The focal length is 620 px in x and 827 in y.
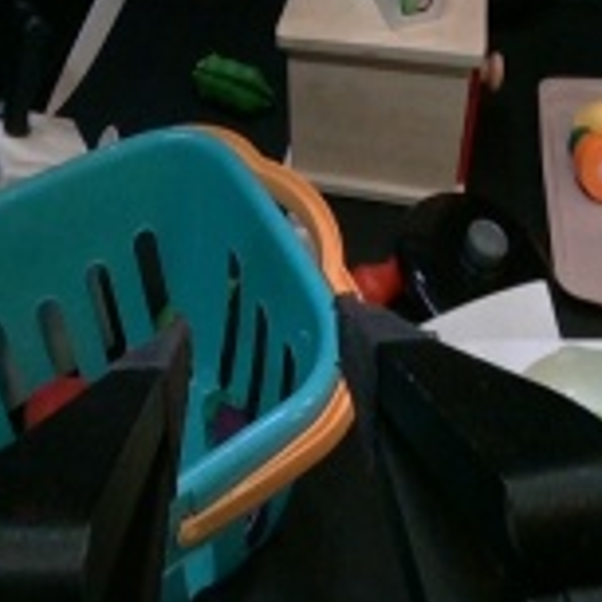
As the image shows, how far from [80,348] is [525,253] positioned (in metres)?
0.301

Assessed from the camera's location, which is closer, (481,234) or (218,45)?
(481,234)

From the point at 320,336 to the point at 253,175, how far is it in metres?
0.088

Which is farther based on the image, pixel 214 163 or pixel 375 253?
pixel 375 253

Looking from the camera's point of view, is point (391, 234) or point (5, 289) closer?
point (5, 289)

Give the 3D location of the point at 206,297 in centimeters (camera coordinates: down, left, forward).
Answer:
(-0.2, 5.8, 37.5)

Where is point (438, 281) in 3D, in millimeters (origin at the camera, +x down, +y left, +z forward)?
(-11, -93, 430)

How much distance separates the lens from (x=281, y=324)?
31.0cm

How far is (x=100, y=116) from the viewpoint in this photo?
1.887ft

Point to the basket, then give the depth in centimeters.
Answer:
[29, 324], 33.7 centimeters

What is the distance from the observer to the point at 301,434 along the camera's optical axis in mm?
243

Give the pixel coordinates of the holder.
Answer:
(33, 151)

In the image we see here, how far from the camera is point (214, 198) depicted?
1.142 ft

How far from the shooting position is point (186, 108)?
0.575 metres

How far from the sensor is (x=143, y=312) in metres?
0.377

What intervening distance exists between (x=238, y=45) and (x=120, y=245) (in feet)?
1.075

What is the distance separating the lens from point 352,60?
0.449 meters

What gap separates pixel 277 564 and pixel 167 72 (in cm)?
40.0

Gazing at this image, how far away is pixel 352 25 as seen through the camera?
1.470 ft
